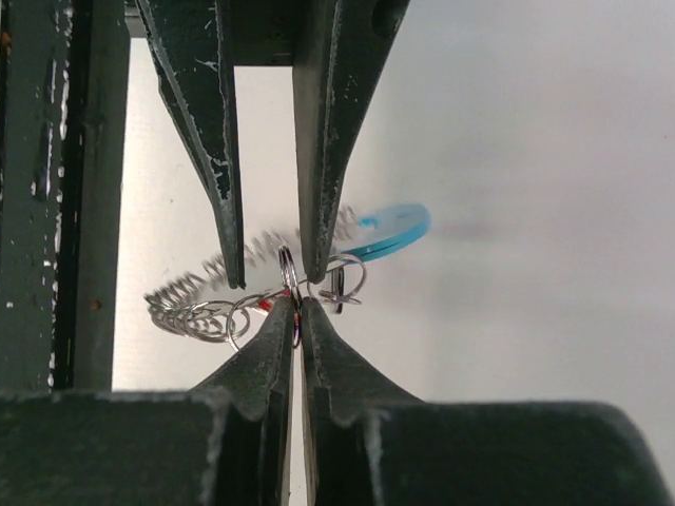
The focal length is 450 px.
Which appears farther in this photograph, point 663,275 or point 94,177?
point 663,275

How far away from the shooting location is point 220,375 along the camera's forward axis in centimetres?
8.3

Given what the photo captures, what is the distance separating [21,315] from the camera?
0.985ft

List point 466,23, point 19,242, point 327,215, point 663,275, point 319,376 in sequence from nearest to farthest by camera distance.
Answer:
1. point 319,376
2. point 327,215
3. point 19,242
4. point 466,23
5. point 663,275

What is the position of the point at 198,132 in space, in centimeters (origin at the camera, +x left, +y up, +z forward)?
(3.5, 3.0, 11.2)

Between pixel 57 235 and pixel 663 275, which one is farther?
pixel 663 275

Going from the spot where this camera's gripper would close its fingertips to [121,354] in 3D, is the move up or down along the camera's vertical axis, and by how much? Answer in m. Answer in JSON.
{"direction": "down", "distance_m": 0.056}

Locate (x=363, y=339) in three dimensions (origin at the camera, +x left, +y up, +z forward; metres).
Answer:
(-0.018, -0.065, 0.339)

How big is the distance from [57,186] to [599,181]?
40.5cm

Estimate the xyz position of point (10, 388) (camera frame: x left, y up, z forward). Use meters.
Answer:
(0.231, -0.096, 0.300)

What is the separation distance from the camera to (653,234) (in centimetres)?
37.3

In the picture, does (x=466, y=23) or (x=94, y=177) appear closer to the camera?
(x=94, y=177)

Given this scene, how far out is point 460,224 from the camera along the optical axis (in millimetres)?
349

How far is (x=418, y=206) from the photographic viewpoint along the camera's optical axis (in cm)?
34.4

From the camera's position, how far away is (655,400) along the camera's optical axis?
376 millimetres

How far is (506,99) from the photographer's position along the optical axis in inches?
13.93

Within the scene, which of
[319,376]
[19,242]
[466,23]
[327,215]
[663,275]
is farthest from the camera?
[663,275]

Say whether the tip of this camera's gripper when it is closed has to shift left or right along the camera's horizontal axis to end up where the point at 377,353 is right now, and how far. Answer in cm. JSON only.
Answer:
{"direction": "right", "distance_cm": 4.2}

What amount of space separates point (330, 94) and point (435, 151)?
24.4cm

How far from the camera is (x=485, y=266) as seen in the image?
1.158 ft

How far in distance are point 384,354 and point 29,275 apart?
262 mm

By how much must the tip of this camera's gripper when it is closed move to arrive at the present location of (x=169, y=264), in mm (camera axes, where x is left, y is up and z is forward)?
(108, 9, 169)

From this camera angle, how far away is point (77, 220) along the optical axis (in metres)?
0.315

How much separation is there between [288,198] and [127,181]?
0.379 ft

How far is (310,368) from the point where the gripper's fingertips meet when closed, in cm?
6.2

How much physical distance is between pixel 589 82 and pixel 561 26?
0.157ft

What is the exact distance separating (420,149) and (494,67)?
3.35 inches
